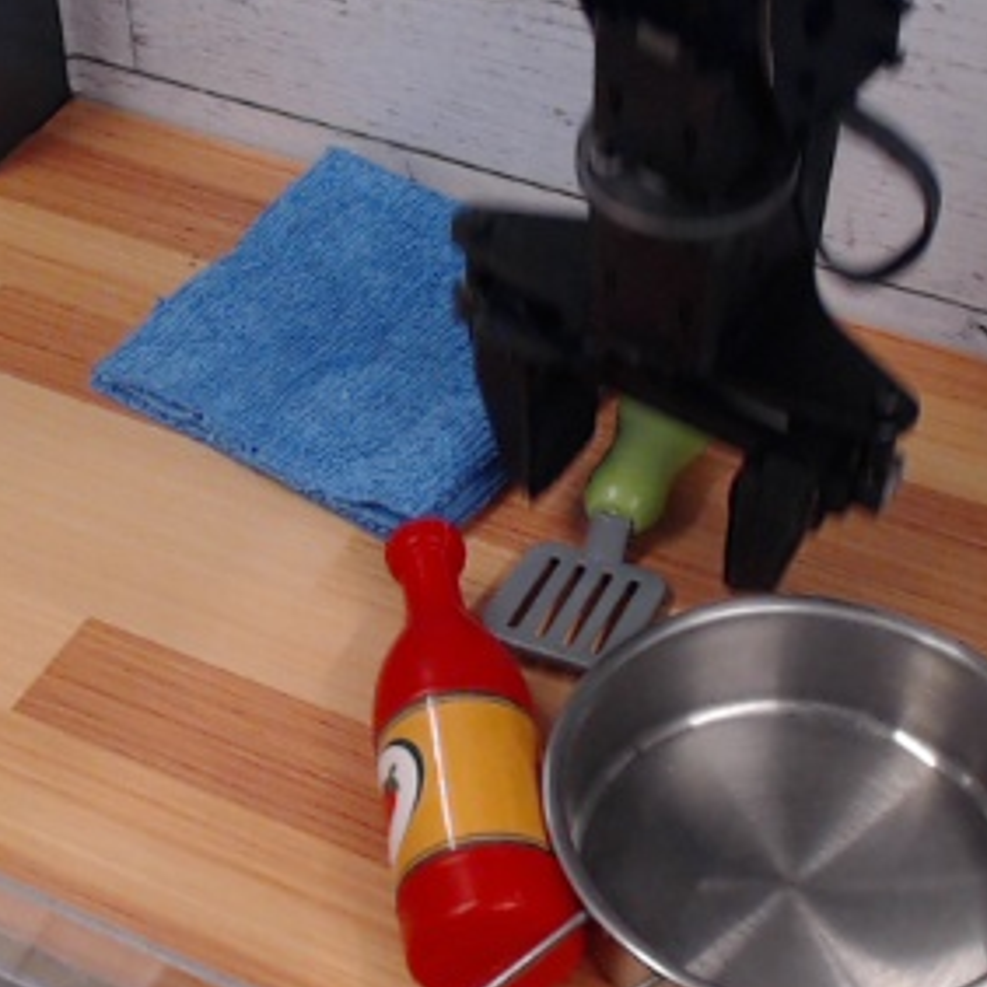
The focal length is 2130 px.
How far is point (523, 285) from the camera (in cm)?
43.1
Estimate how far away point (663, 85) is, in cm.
36.0
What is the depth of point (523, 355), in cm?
44.1
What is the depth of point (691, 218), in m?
0.38
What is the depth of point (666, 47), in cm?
35.3
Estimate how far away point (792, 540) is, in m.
0.43
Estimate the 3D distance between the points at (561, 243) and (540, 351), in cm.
2.3
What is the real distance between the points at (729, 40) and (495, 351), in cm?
10.7
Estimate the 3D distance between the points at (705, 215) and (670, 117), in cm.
2.0
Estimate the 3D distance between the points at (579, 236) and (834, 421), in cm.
6.8
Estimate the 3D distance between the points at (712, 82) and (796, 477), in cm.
9.4
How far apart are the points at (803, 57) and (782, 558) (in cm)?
12.3
